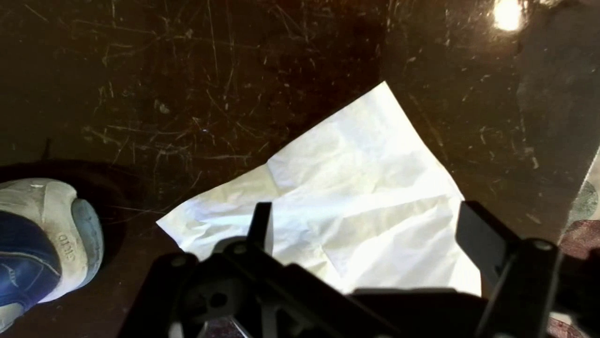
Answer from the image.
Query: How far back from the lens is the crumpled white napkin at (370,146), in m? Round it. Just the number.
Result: 0.23
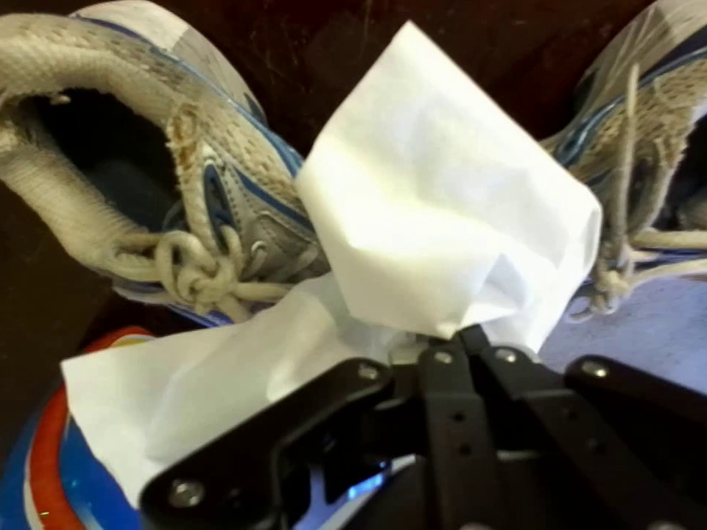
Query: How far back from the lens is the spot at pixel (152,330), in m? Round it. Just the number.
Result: 0.33
